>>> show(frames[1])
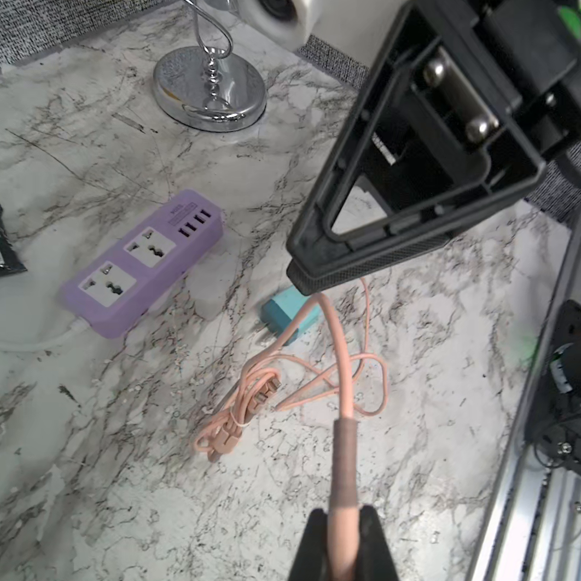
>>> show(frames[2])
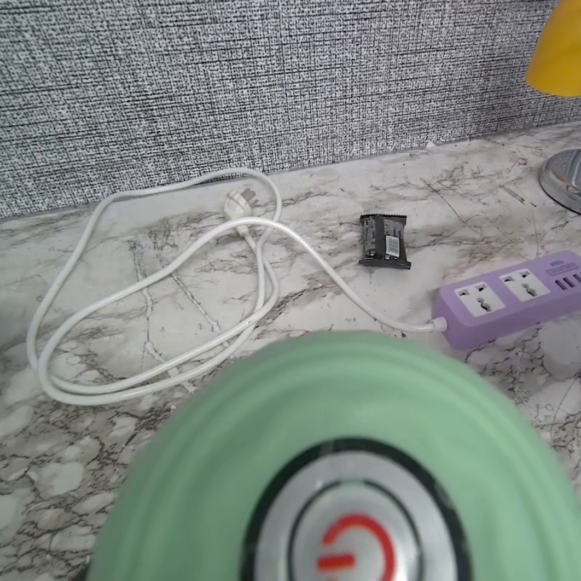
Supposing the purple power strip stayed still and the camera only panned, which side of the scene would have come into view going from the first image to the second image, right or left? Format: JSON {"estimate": "left"}
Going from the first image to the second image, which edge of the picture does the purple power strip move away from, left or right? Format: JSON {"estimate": "left"}
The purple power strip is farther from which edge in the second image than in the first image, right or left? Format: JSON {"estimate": "left"}
